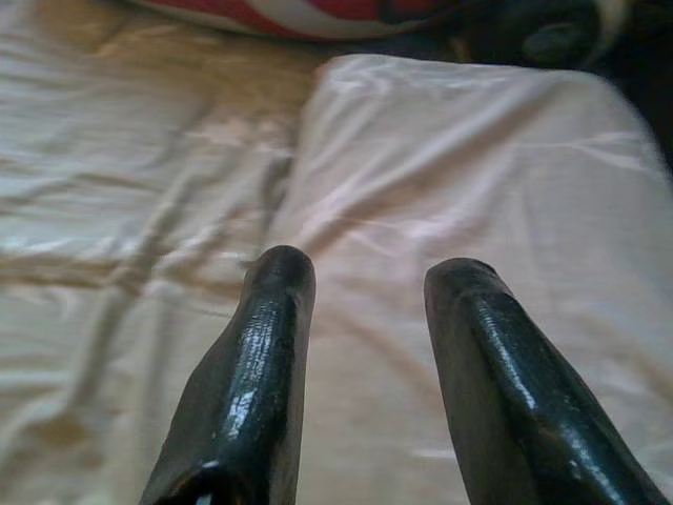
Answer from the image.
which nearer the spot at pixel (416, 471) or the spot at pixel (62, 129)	The spot at pixel (416, 471)
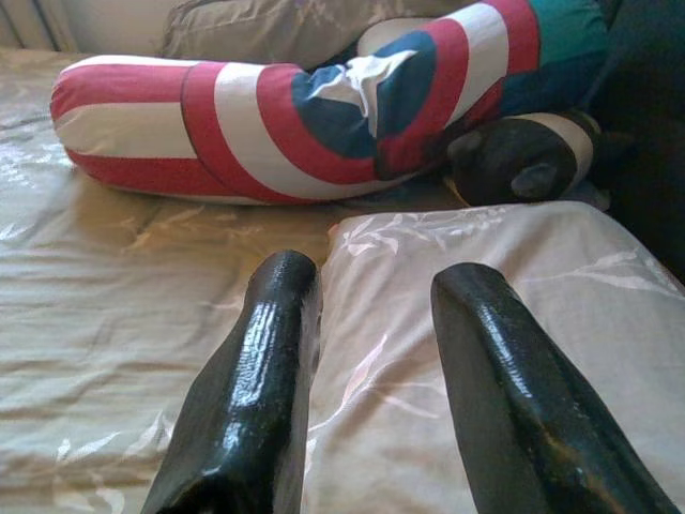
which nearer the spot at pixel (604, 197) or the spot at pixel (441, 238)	The spot at pixel (441, 238)
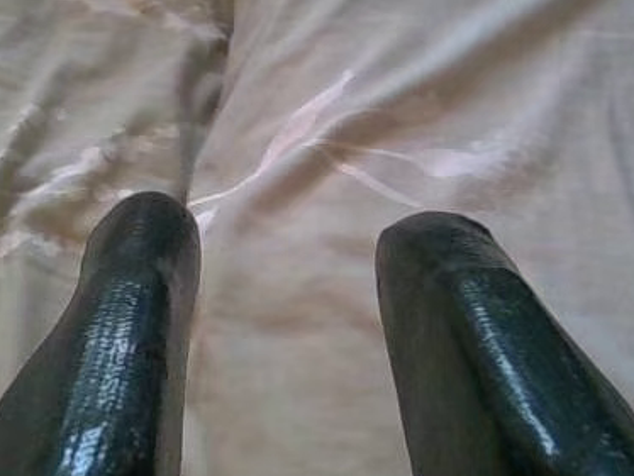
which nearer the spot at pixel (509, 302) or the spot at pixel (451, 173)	The spot at pixel (509, 302)
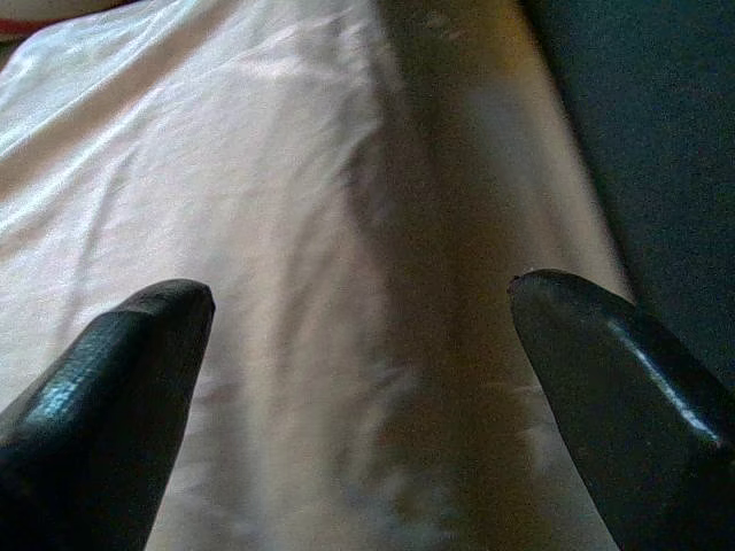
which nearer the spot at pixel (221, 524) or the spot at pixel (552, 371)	The spot at pixel (552, 371)
